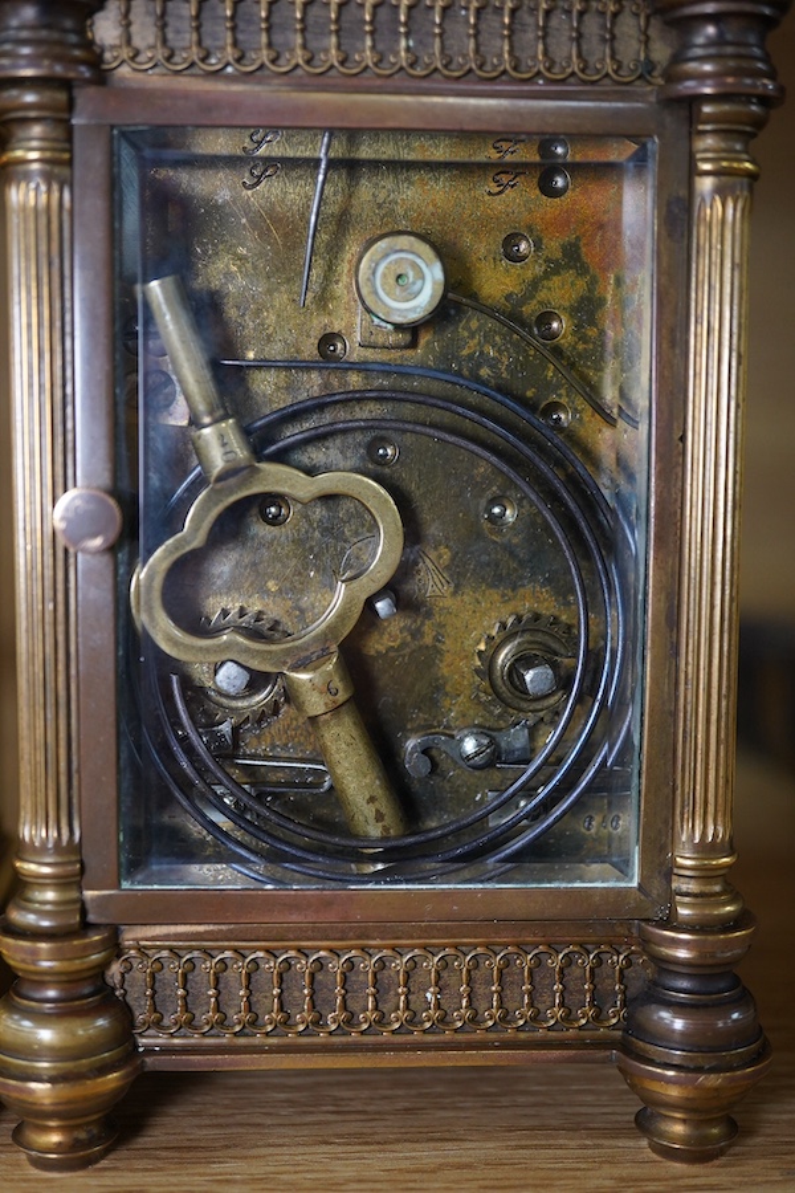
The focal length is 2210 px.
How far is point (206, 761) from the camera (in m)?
0.257
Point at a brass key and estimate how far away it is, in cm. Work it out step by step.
Position in the image: (310, 643)
Opposite edges: (155, 281), (382, 834)
Size in pixels = √((382 − 155)² + (834 − 281)²) = 598 px
True size ≈ 6.9 cm
Distance = focal length × true size ÷ size in pixels = 2210 × 6.9 ÷ 598 = 25.5 cm
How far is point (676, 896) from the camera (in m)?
0.256
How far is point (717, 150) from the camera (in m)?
0.248
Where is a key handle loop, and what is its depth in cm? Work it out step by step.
Position in the image: (312, 632)
Opposite edges: (142, 624), (399, 513)
Size in pixels = √((399 − 142)² + (624 − 513)²) = 280 px
True size ≈ 3.2 cm
Distance = focal length × true size ÷ size in pixels = 2210 × 3.2 ÷ 280 = 25.3 cm
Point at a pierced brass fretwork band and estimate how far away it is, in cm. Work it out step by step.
Position in the image: (376, 992)
Opposite edges: (118, 992), (639, 988)
Size in pixels = √((639 − 118)² + (992 − 988)²) = 521 px
True size ≈ 6.1 cm
Distance = focal length × true size ÷ size in pixels = 2210 × 6.1 ÷ 521 = 25.9 cm
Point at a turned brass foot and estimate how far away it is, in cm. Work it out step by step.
Position in the image: (692, 1041)
Opposite edges: (684, 1160), (700, 932)
Size in pixels = √((700 − 684)² + (1160 − 932)²) = 229 px
True size ≈ 2.6 cm
Distance = focal length × true size ÷ size in pixels = 2210 × 2.6 ÷ 229 = 25.1 cm
